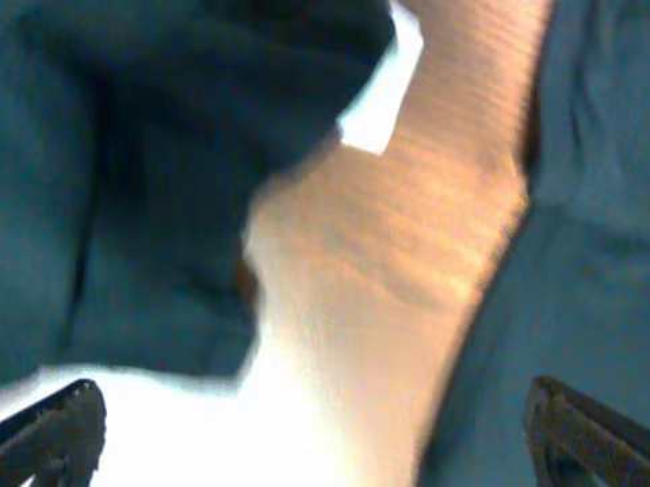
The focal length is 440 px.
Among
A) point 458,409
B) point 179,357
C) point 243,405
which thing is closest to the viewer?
point 179,357

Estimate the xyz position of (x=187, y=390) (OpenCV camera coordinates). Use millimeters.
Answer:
(-62, 66, 196)

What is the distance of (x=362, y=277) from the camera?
205mm

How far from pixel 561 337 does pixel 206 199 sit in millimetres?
198

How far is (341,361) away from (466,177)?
0.105m

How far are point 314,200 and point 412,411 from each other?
0.119 metres

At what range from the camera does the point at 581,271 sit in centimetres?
23.2

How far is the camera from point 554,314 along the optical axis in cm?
23.3

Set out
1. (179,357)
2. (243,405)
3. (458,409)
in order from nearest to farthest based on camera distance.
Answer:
(179,357) < (243,405) < (458,409)

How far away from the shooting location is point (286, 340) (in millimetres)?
202

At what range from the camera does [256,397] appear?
0.669 ft

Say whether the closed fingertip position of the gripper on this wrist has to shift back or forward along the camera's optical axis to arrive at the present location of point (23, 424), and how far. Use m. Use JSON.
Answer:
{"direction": "back", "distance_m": 0.025}

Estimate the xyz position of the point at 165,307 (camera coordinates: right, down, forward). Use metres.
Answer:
(-0.063, 0.025, 0.171)

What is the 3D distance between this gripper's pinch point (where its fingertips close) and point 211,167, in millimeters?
86

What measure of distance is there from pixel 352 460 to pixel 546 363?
0.375 feet

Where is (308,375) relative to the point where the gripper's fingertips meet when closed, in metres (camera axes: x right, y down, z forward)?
(-0.003, 0.029, 0.113)

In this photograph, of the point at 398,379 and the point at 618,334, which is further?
the point at 618,334

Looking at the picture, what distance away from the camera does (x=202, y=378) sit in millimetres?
186

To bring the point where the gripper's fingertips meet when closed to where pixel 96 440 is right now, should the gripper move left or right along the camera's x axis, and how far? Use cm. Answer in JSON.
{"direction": "left", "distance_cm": 4.3}

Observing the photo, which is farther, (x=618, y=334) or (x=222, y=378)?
(x=618, y=334)

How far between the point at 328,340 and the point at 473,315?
0.074m

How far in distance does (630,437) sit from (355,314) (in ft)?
0.471

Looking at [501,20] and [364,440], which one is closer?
[501,20]

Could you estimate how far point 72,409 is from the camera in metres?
0.081

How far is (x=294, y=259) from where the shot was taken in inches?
7.72

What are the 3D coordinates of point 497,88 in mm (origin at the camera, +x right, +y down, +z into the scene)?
(79, -71, 204)

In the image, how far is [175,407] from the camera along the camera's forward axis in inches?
7.71
